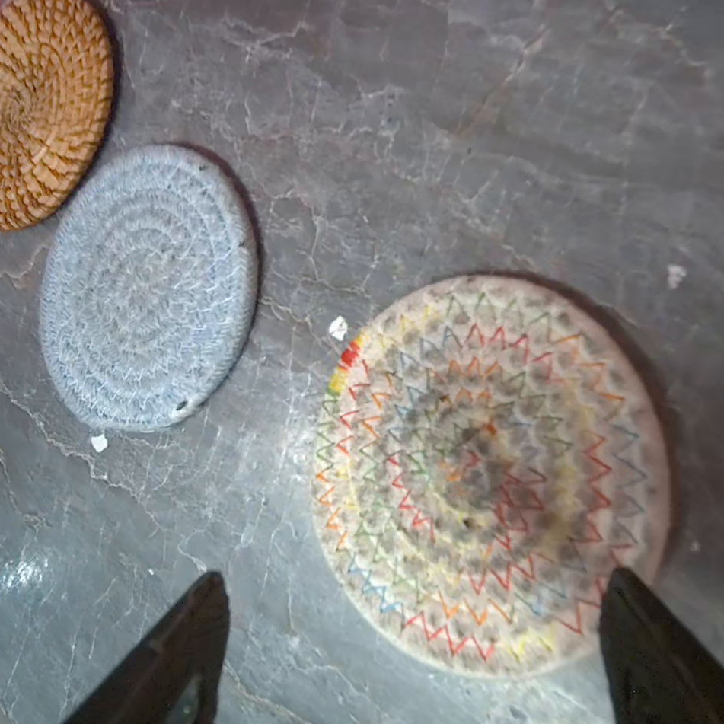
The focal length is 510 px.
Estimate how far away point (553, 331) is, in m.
0.145
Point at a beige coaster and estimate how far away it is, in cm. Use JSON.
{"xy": [493, 471], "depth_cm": 14.8}
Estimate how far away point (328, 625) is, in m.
0.166
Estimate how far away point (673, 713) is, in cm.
7.0
